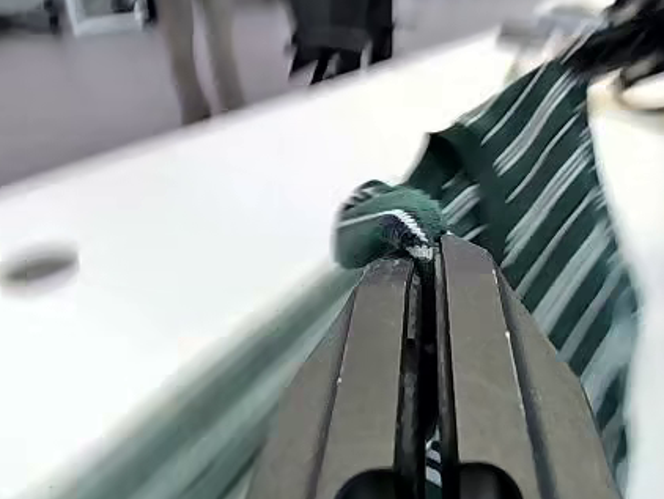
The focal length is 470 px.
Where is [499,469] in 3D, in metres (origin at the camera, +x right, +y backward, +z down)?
(0.019, -0.052, 0.025)

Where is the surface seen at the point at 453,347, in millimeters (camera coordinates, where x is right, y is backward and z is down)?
(17, -63, 13)

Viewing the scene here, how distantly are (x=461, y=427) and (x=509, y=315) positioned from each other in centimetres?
1.9

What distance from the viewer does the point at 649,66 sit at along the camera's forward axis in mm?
330

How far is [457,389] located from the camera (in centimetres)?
5.9

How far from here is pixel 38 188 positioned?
0.542 metres

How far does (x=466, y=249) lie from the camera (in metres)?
0.082

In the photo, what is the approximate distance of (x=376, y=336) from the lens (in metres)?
0.069

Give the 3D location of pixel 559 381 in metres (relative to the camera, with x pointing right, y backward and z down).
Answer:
(0.030, -0.060, 0.018)

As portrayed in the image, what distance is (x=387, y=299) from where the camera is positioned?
76mm

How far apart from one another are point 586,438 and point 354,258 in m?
0.059

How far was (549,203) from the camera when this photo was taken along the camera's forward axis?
20.5 cm

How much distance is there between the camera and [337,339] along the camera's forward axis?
7.1 centimetres

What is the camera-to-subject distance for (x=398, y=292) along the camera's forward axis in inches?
3.02
